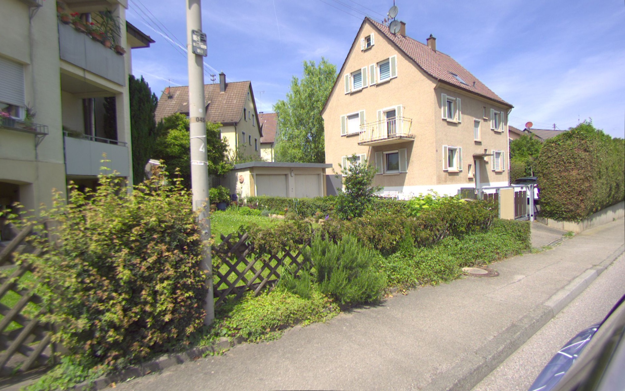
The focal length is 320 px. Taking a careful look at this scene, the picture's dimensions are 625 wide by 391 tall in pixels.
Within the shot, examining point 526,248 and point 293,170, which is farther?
point 293,170

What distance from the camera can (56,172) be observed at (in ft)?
28.4

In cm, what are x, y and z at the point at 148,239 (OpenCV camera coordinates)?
(-403, 116, 813)

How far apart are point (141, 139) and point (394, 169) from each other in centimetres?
1354

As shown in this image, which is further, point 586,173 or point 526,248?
point 586,173

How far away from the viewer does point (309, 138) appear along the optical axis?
35.8 meters

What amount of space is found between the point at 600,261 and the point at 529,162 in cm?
2333

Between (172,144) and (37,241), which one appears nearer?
(37,241)

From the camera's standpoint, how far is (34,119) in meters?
8.10

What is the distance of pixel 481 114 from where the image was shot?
811 inches

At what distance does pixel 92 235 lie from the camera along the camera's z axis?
2364 mm

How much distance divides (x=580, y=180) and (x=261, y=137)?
42914 millimetres

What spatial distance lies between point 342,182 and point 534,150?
23.9 m

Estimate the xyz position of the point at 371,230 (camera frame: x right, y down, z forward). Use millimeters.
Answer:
(951, 558, 4839)

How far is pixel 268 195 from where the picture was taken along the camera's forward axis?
18349 millimetres

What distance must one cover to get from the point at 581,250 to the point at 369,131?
13.5 meters

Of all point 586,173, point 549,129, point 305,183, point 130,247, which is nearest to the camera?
point 130,247

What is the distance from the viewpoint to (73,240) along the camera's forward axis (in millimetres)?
2303

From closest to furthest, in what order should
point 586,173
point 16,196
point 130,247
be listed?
point 130,247, point 16,196, point 586,173

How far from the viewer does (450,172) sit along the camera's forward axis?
18050 mm

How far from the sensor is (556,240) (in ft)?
33.4

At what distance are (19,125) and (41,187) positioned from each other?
1523 millimetres

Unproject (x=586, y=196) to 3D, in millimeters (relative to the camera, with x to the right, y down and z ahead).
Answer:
(10079, 173, 11707)
